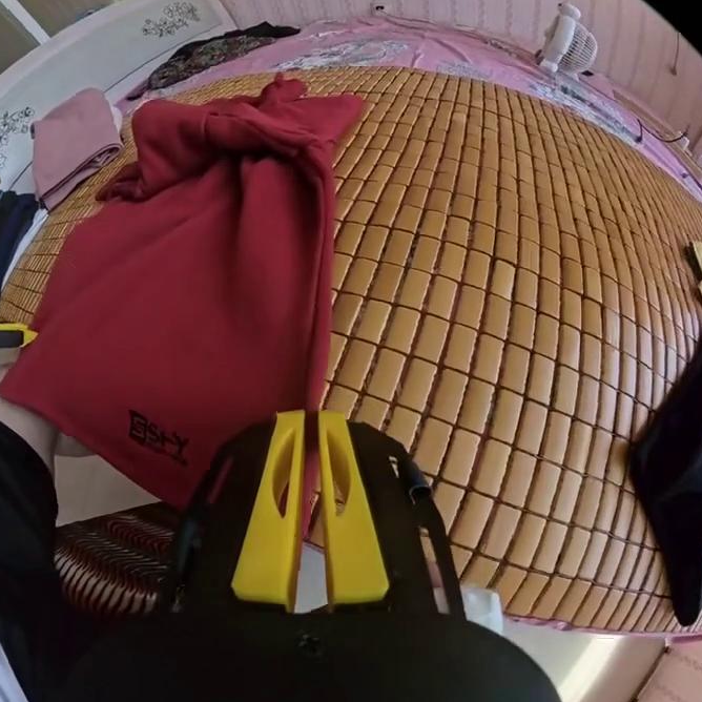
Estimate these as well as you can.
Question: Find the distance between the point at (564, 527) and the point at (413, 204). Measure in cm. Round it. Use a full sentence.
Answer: From the point at (564, 527) to the point at (413, 204) it is 29 cm.

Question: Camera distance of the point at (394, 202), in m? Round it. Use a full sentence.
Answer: The distance between the lens and the point at (394, 202) is 0.26 m.

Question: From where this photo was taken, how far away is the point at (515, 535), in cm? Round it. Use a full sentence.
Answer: Measured from the camera, the point at (515, 535) is 15 cm away.

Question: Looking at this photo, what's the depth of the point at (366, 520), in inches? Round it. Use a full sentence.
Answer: Measured from the camera, the point at (366, 520) is 3 in away.

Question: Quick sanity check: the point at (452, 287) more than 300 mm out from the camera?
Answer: No.

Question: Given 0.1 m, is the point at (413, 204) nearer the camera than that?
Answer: No.

